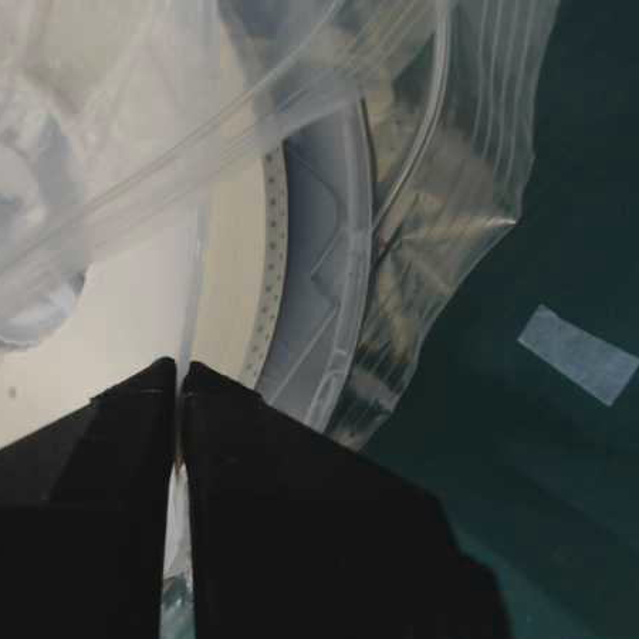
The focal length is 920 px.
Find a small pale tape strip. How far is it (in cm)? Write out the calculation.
Position in the image: (577, 355)
Edge pixels: (530, 320), (627, 384)
Size in pixels = √((627 − 530)² + (384 − 320)²) = 116 px
Real size ≈ 1.8 cm
Distance = focal length × real size ÷ size in pixels = 920 × 1.8 ÷ 116 = 14.3 cm
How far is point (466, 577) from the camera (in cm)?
7.8
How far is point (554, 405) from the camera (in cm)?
15.1
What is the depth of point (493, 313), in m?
0.155
